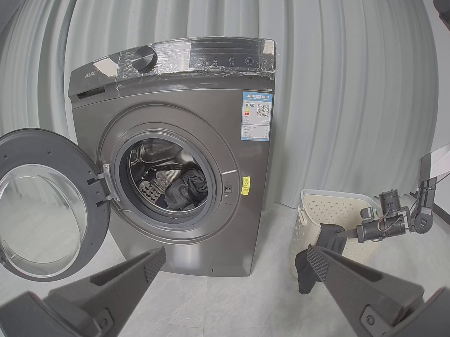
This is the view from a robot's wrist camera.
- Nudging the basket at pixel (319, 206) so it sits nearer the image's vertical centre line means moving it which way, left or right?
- Left.
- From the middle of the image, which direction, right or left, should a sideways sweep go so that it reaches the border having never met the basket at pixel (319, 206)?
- Left.
